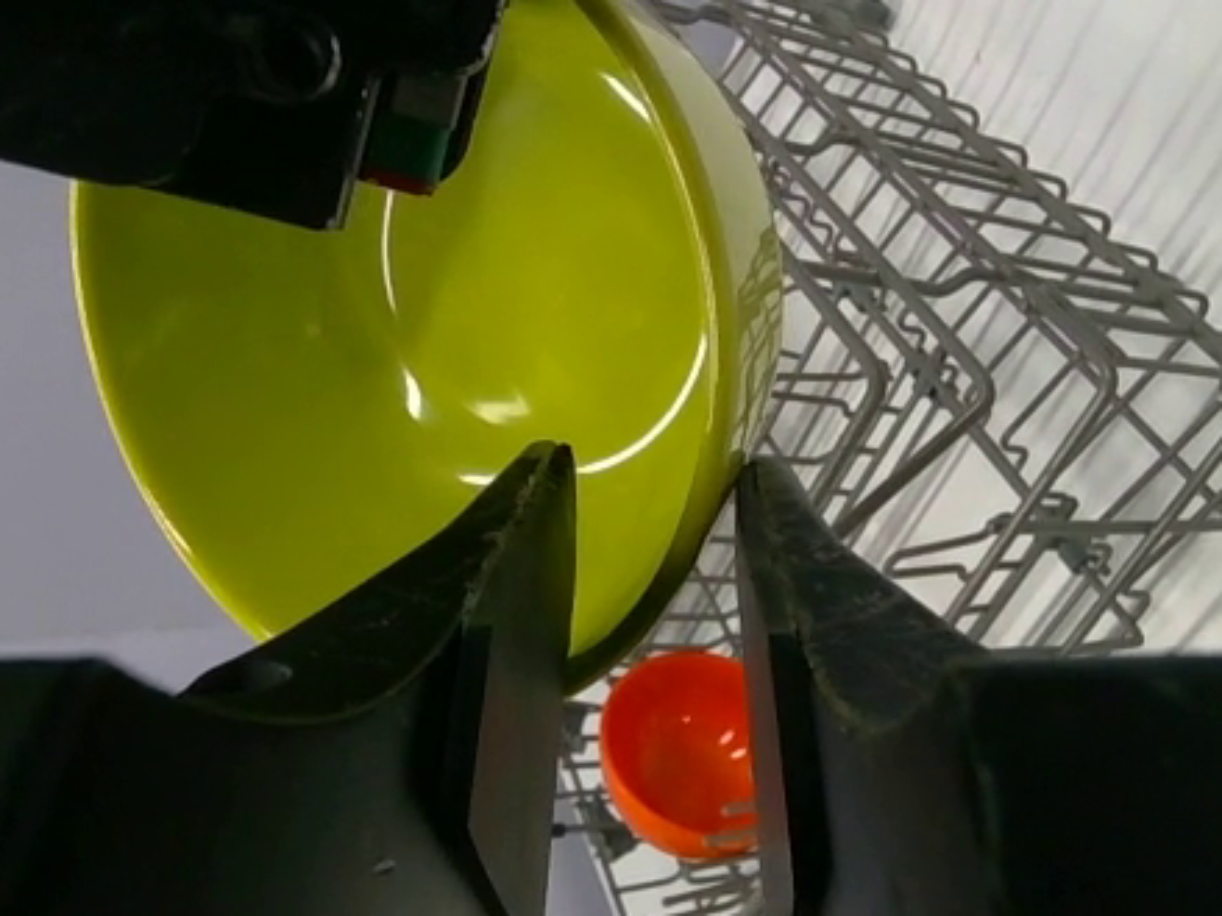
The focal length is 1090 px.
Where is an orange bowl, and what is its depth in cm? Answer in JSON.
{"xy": [677, 761], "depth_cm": 56.8}
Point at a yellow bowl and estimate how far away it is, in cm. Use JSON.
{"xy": [318, 393], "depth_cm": 18.8}
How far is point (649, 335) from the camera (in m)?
0.17
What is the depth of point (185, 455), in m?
0.17
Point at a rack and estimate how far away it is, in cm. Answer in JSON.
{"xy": [1017, 413], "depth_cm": 50.7}
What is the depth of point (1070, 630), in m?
0.48
